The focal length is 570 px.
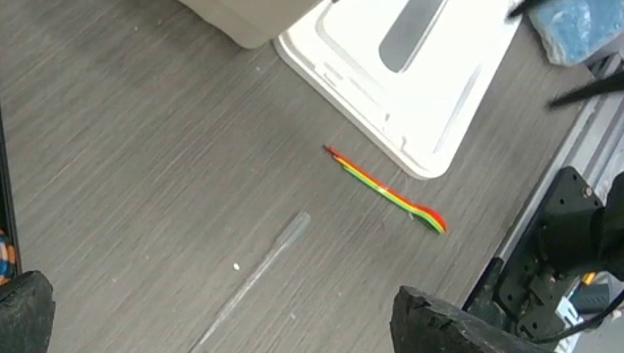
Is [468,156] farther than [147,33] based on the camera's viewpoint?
Yes

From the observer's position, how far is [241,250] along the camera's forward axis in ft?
1.463

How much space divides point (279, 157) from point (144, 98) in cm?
12.3

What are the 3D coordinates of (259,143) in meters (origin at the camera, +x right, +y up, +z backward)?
(-0.045, 0.027, -0.481)

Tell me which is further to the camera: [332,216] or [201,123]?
[332,216]

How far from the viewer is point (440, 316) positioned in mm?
118

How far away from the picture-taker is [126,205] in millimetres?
406

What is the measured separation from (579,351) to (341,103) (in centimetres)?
36.3

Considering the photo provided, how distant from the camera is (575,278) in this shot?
2.061 ft

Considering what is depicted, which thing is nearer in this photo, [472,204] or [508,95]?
[472,204]

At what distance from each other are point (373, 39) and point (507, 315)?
0.969 ft

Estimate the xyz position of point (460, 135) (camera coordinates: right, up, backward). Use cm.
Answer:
(14.3, 3.9, -59.3)

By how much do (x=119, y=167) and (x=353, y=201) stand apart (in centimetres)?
20.9

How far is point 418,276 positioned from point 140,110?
288 mm

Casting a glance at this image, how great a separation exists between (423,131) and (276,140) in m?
0.155

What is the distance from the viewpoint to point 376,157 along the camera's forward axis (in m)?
0.544

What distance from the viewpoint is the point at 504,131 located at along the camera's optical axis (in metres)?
0.648

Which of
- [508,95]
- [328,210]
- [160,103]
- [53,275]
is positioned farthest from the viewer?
[508,95]

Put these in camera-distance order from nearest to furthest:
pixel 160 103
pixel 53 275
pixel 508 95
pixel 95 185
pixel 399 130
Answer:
pixel 53 275
pixel 95 185
pixel 160 103
pixel 399 130
pixel 508 95

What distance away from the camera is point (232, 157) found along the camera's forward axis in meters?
0.463

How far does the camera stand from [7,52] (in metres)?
0.389

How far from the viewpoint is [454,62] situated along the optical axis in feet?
2.008

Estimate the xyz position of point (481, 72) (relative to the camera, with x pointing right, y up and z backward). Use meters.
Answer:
(0.172, 0.106, -0.631)
